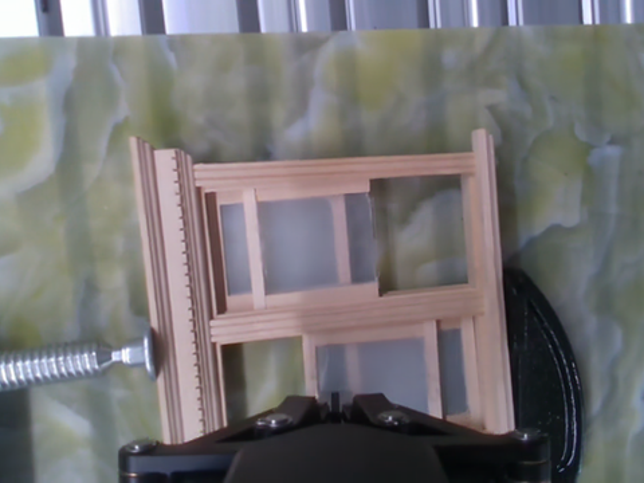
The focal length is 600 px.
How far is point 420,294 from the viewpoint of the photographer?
26.3 centimetres

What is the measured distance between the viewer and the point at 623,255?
297 millimetres

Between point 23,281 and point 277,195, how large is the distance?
0.358 ft

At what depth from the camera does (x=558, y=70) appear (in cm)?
28.4

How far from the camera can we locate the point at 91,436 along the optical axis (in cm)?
26.4

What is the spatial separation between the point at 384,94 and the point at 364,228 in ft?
0.203

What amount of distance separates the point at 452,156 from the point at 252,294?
0.340 feet

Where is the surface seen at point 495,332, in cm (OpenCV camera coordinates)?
(7.5, 3.9, 25.9)

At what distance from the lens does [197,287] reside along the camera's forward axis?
0.811ft

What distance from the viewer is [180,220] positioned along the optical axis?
0.241 meters

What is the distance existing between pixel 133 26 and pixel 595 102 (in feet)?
0.700

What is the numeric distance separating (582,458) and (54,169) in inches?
11.09

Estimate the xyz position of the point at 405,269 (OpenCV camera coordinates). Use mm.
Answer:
(39, 13, 281)

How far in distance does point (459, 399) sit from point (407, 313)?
0.048 meters

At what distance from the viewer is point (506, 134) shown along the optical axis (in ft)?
0.926

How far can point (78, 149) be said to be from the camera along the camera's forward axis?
0.254 metres

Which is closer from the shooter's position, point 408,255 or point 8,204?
point 8,204

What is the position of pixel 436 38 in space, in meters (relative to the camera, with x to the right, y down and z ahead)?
(0.052, -0.093, 0.274)

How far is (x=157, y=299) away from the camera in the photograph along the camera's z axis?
0.785ft
